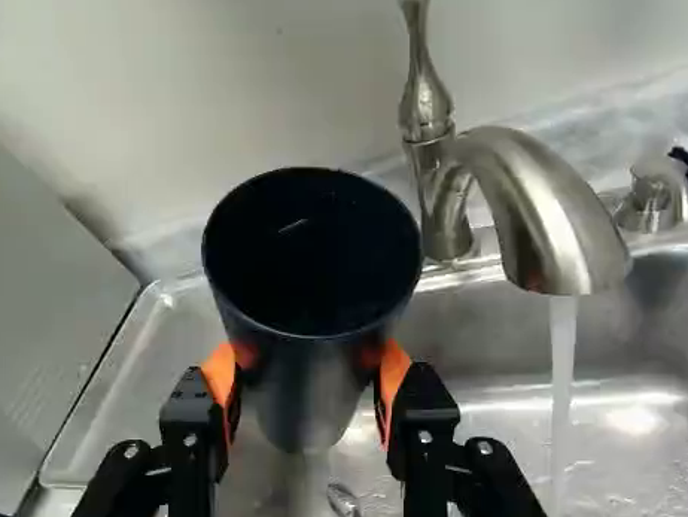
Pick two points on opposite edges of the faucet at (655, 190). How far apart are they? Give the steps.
True size ≈ 7.3 cm
Edge pixels: (655, 155), (655, 231)
Size in the image = 231 − 155 = 76 px
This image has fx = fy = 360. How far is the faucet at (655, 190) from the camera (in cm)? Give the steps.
Distance from the camera = focal length × true size ÷ size in the image = 360 × 7.3 ÷ 76 = 34.6 cm
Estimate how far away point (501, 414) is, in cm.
48.0
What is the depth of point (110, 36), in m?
0.395
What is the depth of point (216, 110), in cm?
44.3
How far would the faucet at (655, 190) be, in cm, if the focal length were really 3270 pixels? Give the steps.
Distance from the camera = focal length × true size ÷ size in the image = 3270 × 7.3 ÷ 76 = 314.1 cm
